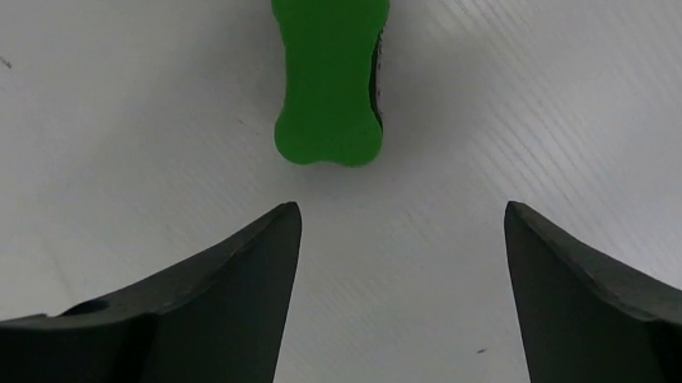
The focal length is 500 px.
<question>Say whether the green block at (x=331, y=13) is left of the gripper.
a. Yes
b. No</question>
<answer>a</answer>
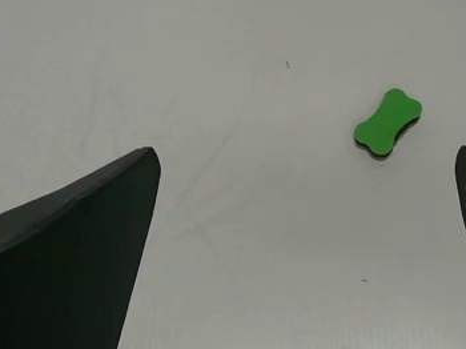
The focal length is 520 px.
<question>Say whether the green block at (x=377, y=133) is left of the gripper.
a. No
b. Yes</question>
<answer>a</answer>
